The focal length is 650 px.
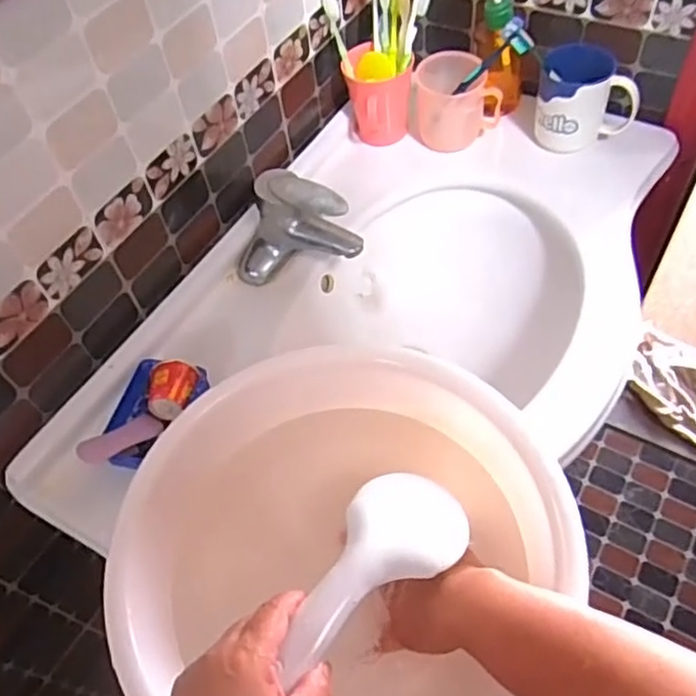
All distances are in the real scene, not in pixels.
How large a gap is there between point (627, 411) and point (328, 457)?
1049 millimetres

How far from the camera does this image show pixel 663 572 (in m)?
1.25

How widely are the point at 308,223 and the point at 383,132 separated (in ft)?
0.80

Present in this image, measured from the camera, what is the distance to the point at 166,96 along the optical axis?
63.9 cm

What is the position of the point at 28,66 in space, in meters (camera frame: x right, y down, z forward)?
(-0.247, -0.217, 0.504)

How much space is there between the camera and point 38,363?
634 mm

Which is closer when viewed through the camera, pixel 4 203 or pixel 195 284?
pixel 4 203

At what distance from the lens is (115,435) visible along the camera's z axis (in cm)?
64.0

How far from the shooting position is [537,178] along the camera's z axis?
83.4cm

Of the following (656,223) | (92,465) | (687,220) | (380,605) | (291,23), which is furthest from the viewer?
(687,220)

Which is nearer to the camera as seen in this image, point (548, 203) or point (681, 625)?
point (548, 203)

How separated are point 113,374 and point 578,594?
49.3cm

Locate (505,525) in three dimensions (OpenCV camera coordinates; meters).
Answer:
(0.134, 0.151, 0.553)

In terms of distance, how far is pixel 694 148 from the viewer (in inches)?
34.57

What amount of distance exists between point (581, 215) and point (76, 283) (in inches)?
22.54

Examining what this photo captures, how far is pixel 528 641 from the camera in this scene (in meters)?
0.38

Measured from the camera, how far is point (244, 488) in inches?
22.00

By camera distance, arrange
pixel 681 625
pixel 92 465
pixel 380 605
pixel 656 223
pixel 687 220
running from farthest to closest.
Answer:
pixel 687 220
pixel 681 625
pixel 656 223
pixel 92 465
pixel 380 605

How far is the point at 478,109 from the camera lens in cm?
84.5

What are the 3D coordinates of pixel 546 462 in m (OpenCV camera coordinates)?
(0.147, 0.085, 0.483)

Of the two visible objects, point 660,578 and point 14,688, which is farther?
point 660,578

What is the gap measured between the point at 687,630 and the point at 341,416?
983mm

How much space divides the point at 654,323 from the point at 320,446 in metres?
1.25
